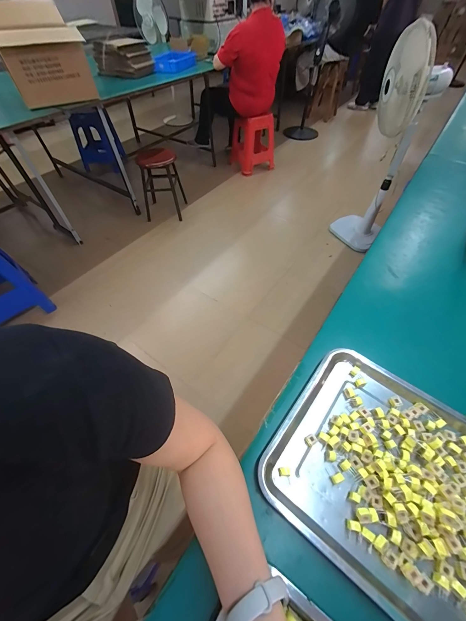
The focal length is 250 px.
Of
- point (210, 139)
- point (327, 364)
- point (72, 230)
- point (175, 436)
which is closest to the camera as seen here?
point (175, 436)

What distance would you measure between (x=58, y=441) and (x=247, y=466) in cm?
29.7

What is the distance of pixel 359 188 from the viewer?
85.91 inches

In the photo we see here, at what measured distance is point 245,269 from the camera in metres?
1.620

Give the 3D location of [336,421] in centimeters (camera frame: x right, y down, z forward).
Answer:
(16.8, 18.0, 40.3)

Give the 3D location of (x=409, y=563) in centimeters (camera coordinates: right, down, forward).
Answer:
(21.6, 31.1, 30.5)

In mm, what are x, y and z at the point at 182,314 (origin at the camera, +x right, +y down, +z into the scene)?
(-298, 20, 1469)

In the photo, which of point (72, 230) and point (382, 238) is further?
point (72, 230)

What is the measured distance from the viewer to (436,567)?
0.309 meters

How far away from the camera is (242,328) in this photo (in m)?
1.374

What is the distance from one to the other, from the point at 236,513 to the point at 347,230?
5.927 ft

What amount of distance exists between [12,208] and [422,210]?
2542 millimetres

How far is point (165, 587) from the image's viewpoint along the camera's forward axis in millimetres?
305

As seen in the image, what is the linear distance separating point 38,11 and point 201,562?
208.9 cm

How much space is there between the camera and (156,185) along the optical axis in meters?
1.870

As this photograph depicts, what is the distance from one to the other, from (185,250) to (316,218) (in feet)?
3.406

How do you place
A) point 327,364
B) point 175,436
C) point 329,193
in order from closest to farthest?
point 175,436
point 327,364
point 329,193

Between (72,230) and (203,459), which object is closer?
(203,459)

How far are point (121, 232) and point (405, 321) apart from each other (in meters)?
1.936

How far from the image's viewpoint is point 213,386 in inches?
47.15

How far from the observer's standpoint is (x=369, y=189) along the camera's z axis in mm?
2176

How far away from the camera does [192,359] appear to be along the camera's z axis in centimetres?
129.2

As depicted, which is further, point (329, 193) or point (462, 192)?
point (329, 193)
